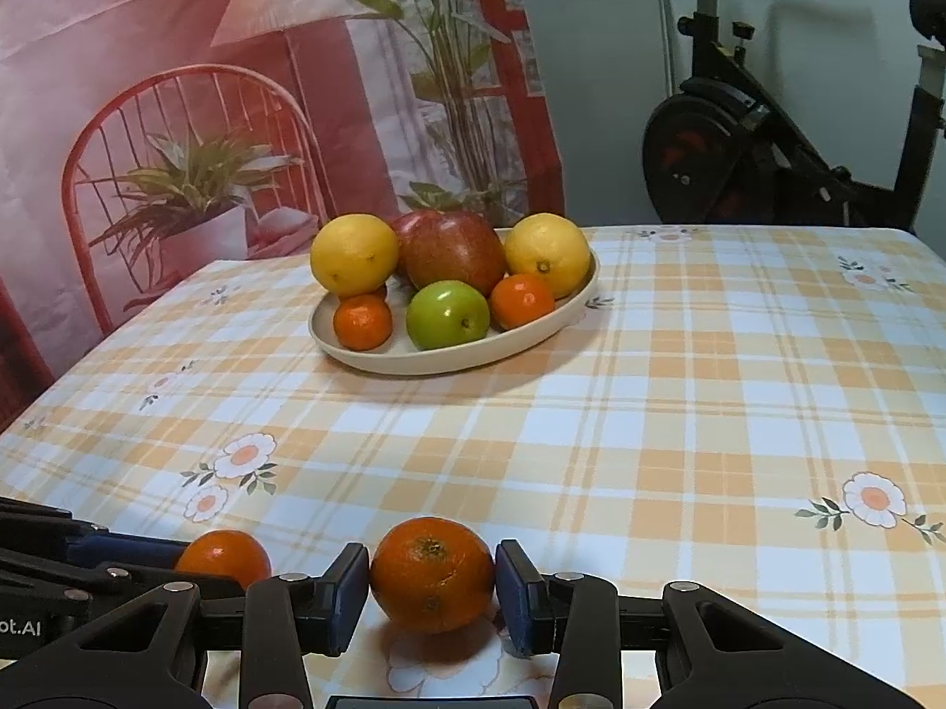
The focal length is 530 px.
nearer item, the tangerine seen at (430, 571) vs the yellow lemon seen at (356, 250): The tangerine.
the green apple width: 2 in.
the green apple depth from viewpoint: 11 in.
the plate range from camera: 11 in.
